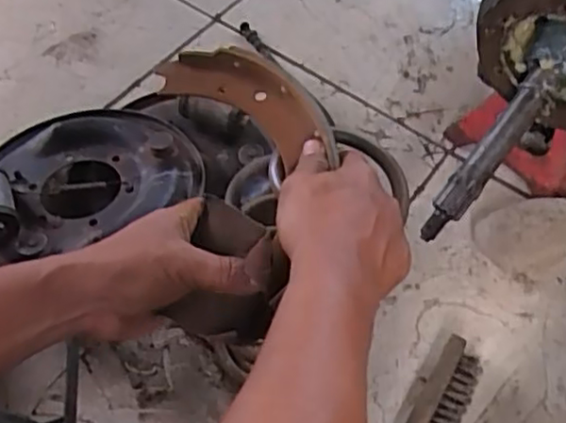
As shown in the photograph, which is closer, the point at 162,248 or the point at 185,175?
the point at 162,248

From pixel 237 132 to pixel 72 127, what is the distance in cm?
19.8

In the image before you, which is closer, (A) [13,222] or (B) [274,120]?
(B) [274,120]

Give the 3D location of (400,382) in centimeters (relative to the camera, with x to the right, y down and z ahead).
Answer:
(12.6, 18.4, 73.1)

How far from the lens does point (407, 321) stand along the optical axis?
30.08 inches

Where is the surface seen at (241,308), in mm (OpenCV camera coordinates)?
(-26, 61, 422)

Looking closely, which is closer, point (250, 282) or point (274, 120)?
point (250, 282)

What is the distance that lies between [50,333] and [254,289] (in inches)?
4.98

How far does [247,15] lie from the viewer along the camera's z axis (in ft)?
3.263

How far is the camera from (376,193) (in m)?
0.418

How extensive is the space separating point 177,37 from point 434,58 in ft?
1.232

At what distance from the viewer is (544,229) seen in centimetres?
77.4

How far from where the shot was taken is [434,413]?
2.256 feet

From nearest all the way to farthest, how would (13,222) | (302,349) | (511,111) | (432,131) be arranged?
(302,349) → (511,111) → (13,222) → (432,131)

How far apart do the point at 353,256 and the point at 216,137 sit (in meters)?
0.491

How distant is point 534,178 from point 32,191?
606 millimetres

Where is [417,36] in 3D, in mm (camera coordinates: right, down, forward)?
(201, -263, 1002)

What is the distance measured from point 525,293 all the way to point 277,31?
1.650 feet

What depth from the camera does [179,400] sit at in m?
0.703

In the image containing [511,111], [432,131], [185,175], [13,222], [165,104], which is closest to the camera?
[511,111]

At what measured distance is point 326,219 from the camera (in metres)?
0.392

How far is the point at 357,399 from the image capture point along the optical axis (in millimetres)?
298

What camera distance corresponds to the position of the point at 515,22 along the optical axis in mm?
560
